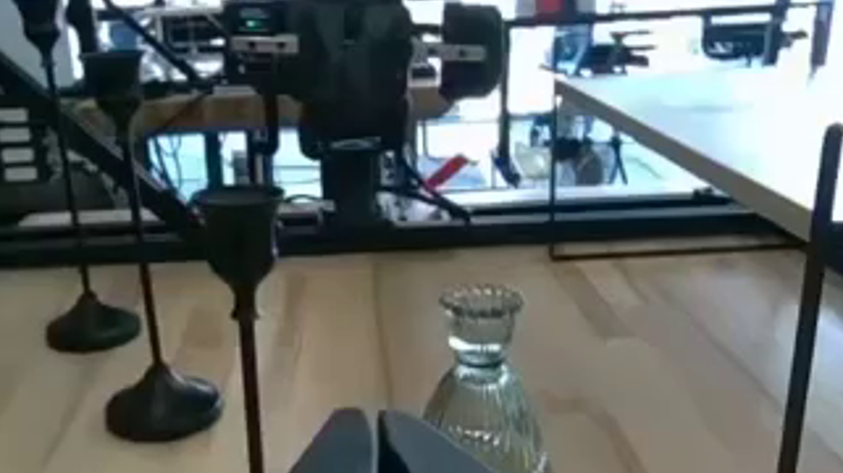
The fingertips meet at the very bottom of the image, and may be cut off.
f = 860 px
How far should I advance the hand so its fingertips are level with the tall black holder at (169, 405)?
13.3 in
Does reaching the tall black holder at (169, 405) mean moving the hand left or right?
Left
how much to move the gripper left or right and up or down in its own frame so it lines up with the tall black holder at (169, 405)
Left: 3.5 in and down: 6.5 in
